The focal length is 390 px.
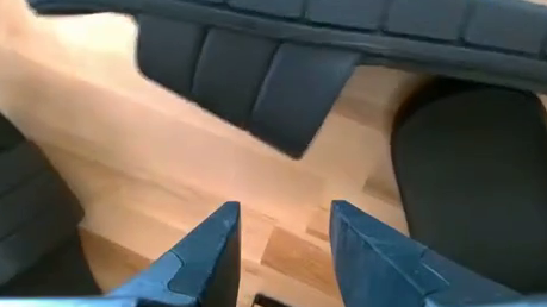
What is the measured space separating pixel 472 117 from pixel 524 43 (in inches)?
2.93

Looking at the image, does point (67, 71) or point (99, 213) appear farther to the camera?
point (99, 213)

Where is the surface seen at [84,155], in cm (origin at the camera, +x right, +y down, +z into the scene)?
(-15.0, 0.1, 29.7)

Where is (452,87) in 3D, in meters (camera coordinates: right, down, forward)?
(0.089, -0.033, 0.197)

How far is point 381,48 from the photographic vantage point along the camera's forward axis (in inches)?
5.04

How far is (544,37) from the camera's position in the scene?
0.12 metres

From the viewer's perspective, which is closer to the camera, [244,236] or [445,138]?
[445,138]

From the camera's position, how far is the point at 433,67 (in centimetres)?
13.1

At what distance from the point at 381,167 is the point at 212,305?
19.7 cm

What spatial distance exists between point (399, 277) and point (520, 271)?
163mm

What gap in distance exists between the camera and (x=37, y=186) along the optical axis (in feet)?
0.88

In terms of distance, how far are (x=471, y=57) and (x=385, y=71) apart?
3.89 inches

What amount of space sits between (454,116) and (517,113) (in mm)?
28

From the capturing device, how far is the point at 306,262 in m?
0.29

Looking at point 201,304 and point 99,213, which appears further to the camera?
point 99,213

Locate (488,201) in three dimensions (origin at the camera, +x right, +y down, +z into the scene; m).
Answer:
(0.106, 0.024, 0.198)

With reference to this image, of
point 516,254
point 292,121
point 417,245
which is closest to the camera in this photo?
point 417,245

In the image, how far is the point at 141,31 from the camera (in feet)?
0.45

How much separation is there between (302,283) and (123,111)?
0.19 metres

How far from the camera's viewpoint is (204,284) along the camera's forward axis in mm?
61

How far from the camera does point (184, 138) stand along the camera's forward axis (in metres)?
0.27

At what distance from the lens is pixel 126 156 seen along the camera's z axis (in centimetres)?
28.9

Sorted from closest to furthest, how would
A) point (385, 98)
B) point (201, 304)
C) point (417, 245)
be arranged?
point (201, 304)
point (417, 245)
point (385, 98)
